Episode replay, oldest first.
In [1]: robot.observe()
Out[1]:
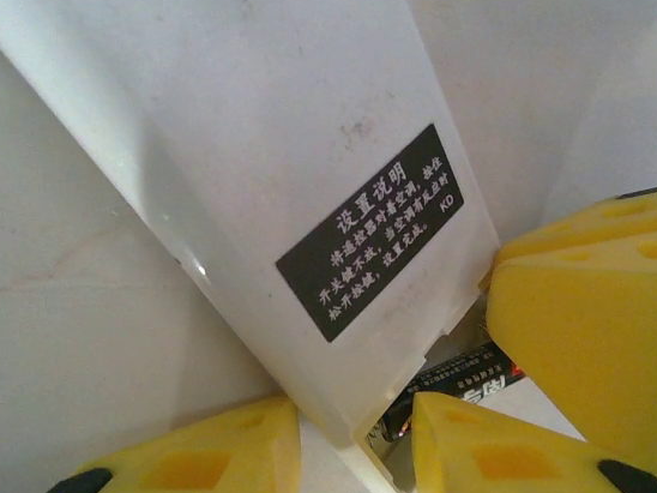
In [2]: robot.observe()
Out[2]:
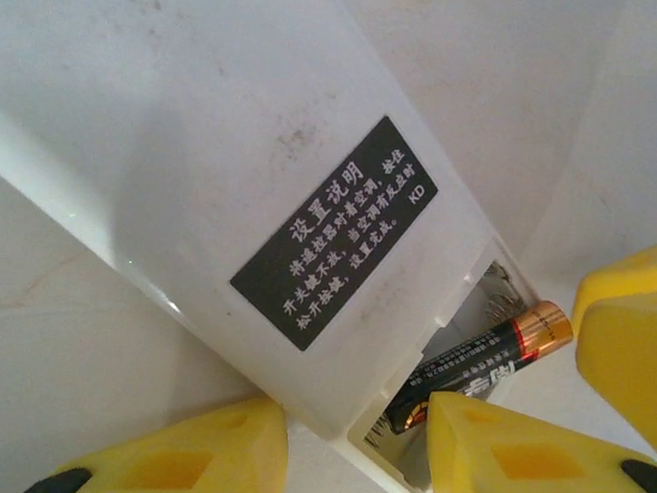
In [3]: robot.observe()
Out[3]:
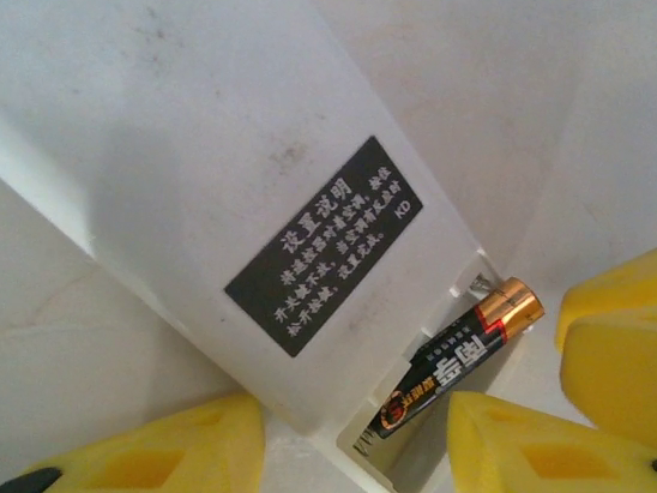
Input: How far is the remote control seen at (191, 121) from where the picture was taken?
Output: About 67mm.
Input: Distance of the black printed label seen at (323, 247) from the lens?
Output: About 79mm.
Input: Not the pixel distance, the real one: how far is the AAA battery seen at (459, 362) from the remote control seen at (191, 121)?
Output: About 69mm.
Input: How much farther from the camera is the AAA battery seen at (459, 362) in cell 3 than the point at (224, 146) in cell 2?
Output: 32mm.
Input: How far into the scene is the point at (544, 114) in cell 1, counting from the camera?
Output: About 126mm.
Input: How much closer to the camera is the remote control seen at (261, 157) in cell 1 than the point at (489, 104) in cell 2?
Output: 49mm.
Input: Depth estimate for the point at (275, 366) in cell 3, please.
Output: About 77mm.
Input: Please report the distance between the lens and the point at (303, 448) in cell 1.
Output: About 96mm.
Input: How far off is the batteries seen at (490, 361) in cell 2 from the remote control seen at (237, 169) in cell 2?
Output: About 63mm.
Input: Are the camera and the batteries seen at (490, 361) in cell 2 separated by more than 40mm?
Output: Yes.
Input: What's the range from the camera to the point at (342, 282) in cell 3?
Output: About 81mm.
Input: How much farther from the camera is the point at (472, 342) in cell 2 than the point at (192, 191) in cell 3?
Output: 29mm.
